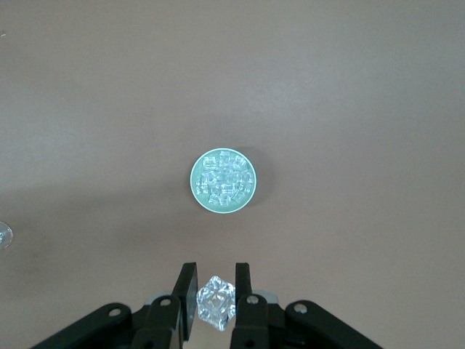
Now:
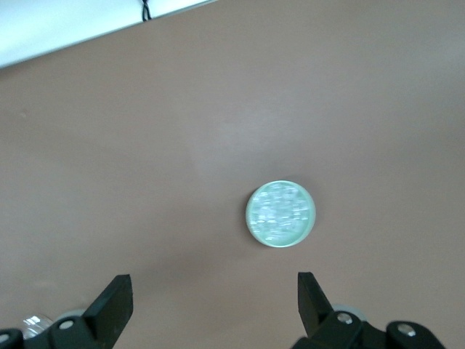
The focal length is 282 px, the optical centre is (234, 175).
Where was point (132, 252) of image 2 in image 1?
[86, 186]
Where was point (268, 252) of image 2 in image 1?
[210, 215]
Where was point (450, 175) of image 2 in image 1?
[416, 181]
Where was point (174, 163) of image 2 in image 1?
[135, 110]
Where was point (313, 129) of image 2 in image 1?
[280, 104]
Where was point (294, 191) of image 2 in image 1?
[242, 162]
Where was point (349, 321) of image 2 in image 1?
on the gripper
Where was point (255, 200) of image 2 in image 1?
[203, 162]
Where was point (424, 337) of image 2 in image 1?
on the gripper
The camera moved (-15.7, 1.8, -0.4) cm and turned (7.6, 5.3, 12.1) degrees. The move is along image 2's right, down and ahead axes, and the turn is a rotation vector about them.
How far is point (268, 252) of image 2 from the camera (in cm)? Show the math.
In image 1: (210, 215)
Lens distortion: small
Corrected for the turn = (210, 215) rotated by (-7.6, -5.3, -12.1) degrees = (196, 262)
Disparity in x = 196 - 268 = -72 px
Pixels from centre = 196 - 234 = -38 px
Depth = (focal length * move right - pixels from centre * move ahead) / disparity = (282 * (-15.7) - (-38) * (-0.4)) / (-72) = (-4427.4 - 15.2) / (-72) = -4442.6 / (-72) = 61.7 cm
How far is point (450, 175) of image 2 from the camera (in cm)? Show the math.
In image 1: (416, 181)
Lens distortion: small
Corrected for the turn = (416, 181) rotated by (-7.6, -5.3, -12.1) degrees = (383, 183)
Disparity in x = 383 - 450 = -67 px
Pixels from centre = 383 - 234 = 149 px
Depth = (focal length * move right - pixels from centre * move ahead) / disparity = (282 * (-15.7) - 149 * (-0.4)) / (-67) = (-4427.4 - (-59.6)) / (-67) = -4367.8 / (-67) = 65.2 cm
